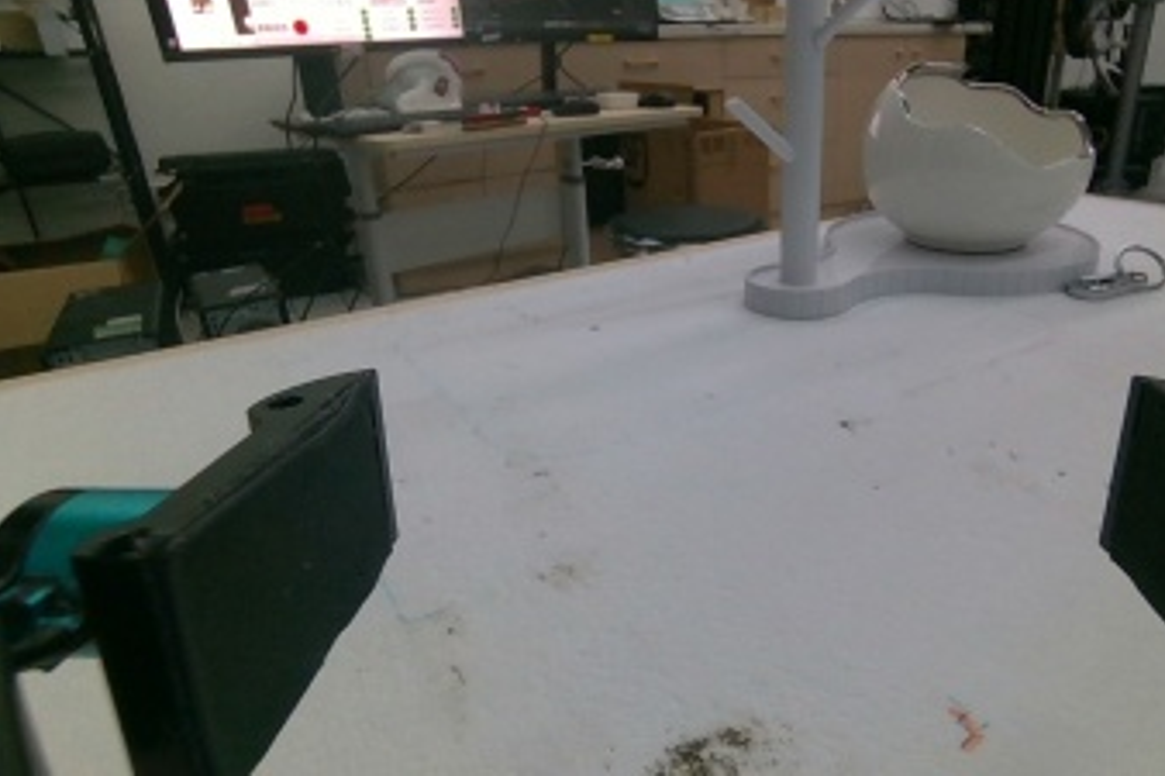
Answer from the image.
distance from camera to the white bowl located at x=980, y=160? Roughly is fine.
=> Looks like 41 cm.
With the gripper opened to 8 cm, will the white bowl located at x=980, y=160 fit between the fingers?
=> no
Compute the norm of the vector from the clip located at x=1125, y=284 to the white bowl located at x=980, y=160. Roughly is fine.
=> They're about 11 cm apart.
